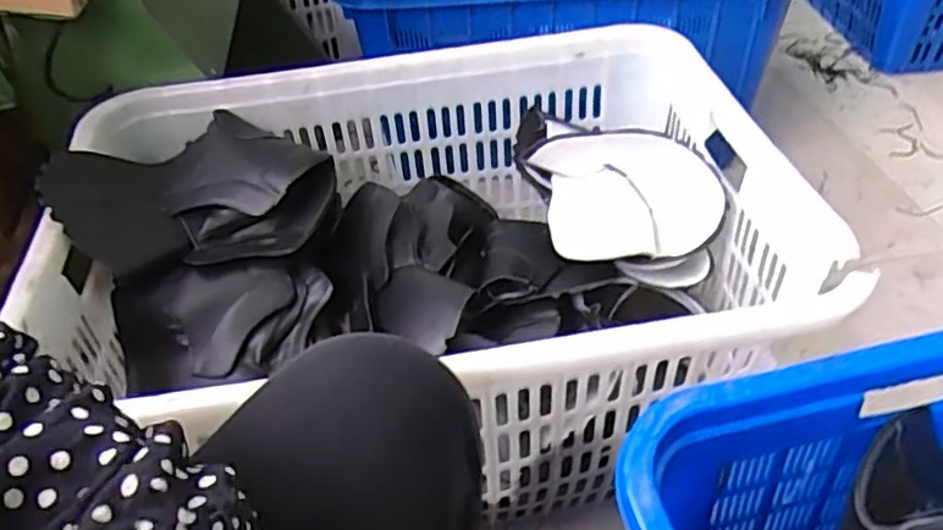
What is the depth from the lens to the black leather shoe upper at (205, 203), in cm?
81.6
